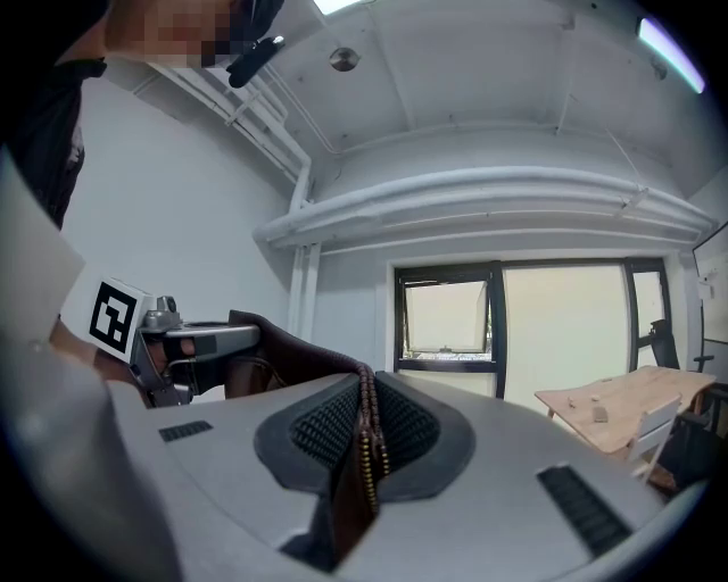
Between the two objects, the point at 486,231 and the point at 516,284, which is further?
the point at 516,284

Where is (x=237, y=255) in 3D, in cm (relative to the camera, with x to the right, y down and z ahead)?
(-117.4, -31.7, 131.8)

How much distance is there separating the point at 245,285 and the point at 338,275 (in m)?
0.885

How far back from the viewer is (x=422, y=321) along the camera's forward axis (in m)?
1.771

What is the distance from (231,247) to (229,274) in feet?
0.801

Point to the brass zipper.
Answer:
(366,438)

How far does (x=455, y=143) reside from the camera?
1.262 meters

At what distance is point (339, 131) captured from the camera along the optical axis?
5.107 ft

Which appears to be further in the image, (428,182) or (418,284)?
(418,284)

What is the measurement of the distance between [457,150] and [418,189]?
3.283ft

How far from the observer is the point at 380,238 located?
152.2 cm

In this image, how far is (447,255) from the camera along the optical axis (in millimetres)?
1281

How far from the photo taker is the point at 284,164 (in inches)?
55.14

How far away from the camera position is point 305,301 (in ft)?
4.779

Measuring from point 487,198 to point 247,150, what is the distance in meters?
2.231

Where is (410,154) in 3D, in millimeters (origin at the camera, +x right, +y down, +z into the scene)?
(419, -1359, 1426)

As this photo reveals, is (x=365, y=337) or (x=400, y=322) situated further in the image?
(x=400, y=322)

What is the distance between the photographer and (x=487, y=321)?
151.0 cm
